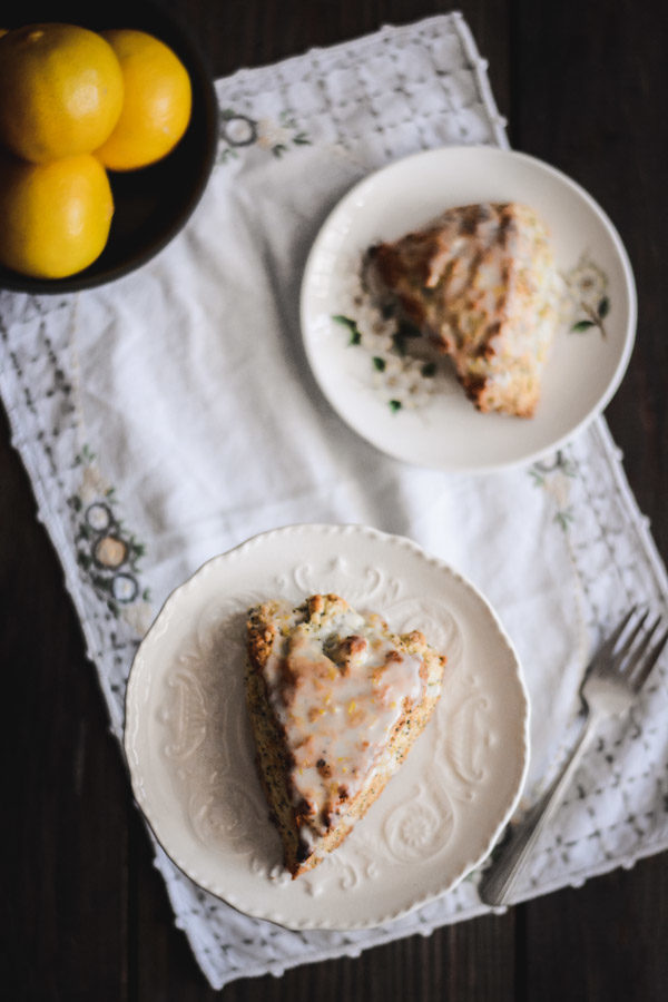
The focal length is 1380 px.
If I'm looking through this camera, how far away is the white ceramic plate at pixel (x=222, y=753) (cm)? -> 63.6 cm.
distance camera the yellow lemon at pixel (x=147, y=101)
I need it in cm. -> 62.4 cm.
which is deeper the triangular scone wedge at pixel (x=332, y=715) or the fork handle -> The fork handle.
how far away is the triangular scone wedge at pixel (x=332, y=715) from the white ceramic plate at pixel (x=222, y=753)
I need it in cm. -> 6.5 cm.
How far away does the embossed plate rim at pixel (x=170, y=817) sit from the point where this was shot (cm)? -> 63.0 cm.
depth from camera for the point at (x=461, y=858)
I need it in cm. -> 63.4 cm.
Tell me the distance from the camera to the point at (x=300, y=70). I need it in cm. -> 73.0 cm.
